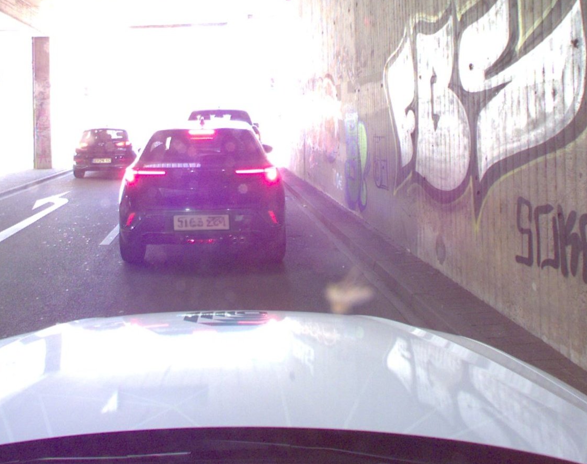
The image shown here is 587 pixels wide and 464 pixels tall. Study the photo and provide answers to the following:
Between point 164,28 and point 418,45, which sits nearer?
point 418,45

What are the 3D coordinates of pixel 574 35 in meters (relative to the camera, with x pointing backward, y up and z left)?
(-3.00, 1.12, -1.58)

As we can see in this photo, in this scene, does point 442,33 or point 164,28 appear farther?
point 164,28

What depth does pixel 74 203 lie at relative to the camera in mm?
8967

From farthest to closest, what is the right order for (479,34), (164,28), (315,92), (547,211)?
(164,28) > (315,92) > (479,34) > (547,211)

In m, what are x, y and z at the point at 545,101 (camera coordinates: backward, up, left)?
(-3.34, 0.82, -1.54)

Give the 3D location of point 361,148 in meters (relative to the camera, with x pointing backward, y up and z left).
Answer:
(-7.31, 1.18, -0.92)

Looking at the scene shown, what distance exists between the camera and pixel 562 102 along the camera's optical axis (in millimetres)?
3177

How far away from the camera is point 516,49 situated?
353 cm

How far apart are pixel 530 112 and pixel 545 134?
207 millimetres

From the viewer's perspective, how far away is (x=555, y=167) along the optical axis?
3345mm

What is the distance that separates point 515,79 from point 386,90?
8.71 feet

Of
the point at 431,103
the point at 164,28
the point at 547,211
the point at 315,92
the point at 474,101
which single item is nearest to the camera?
the point at 547,211

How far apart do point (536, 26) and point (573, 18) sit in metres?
0.32

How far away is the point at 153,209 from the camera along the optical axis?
513 cm

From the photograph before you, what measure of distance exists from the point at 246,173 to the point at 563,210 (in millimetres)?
2819

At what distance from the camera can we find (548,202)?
11.4ft

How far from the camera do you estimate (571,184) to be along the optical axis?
323 centimetres

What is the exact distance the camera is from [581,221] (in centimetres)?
319

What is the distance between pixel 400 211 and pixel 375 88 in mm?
1642

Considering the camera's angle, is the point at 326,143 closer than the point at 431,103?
No

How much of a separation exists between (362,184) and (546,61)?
4.28 metres

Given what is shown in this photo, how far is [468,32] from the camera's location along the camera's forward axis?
410 cm
